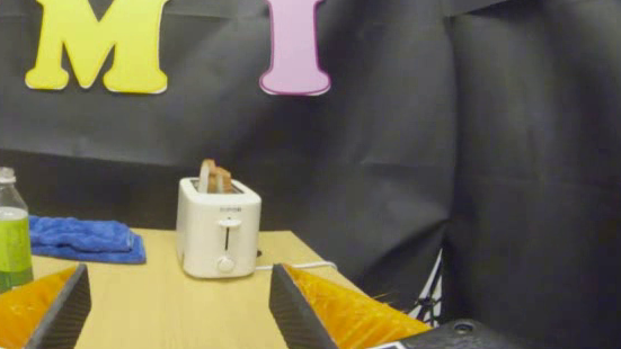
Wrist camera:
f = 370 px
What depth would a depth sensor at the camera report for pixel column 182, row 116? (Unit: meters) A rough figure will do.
0.74
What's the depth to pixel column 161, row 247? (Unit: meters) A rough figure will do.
0.69
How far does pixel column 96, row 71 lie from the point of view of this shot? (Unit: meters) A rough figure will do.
0.68
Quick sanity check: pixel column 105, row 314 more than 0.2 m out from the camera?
yes
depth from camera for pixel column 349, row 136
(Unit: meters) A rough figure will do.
0.85
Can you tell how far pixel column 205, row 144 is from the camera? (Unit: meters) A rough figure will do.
0.76
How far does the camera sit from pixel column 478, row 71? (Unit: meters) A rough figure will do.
0.79
